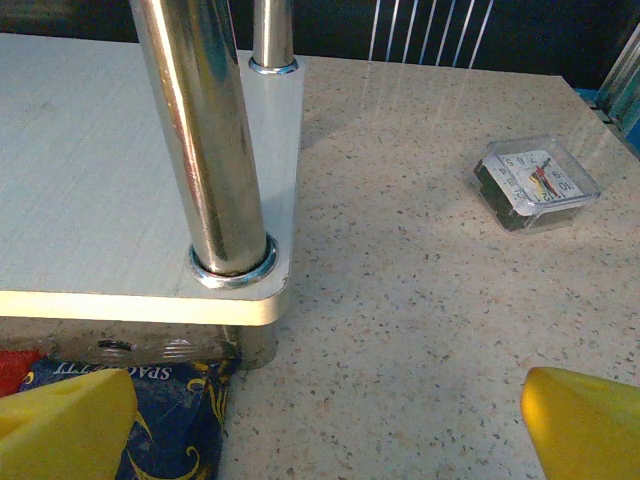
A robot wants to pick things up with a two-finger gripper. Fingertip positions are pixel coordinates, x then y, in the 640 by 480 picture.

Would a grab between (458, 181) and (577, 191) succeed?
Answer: Yes

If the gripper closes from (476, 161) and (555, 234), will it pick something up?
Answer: Yes

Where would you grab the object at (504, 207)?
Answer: [[466, 163], [594, 207]]

